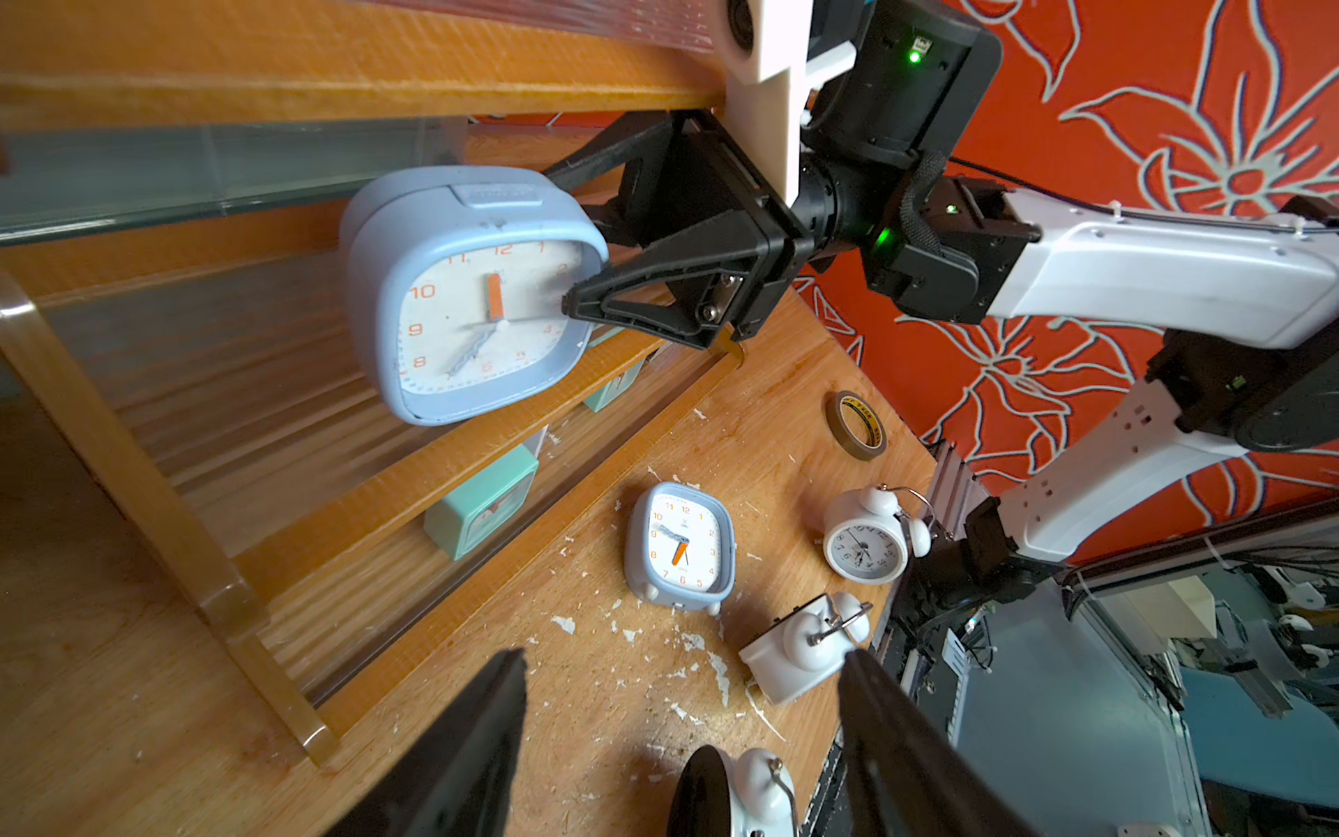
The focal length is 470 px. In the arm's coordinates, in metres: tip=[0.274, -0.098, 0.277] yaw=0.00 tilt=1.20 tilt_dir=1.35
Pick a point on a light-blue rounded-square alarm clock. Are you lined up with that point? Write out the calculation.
Light-blue rounded-square alarm clock: at (467, 245)
Where the gripper would land if lowered straight down: (451, 758)
Gap right in the picture: about -0.066 m (as if seen from straight overhead; perspective puts the point's pixel right of the landing spot)
Gap up in the picture: about 0.102 m
Picture right, in the arm's axes = (cos(yaw), sin(yaw)) = (cos(0.00), sin(0.00)) = (1.000, 0.000)
Picture up, in the arm's axes = (-sin(yaw), cos(yaw)) = (0.000, 1.000)
Move = gap right * picture right + gap up * picture up = -0.066 * (1.000, 0.000) + 0.102 * (0.000, 1.000) = (-0.066, 0.102) m
Goal = tip + move = (0.274, -0.098) + (-0.066, 0.102) = (0.208, 0.004) m
Distance to move = sqrt((-0.066)^2 + 0.102^2) = 0.121 m
Lined up (within 0.02 m)? 0.121 >= 0.02, so no
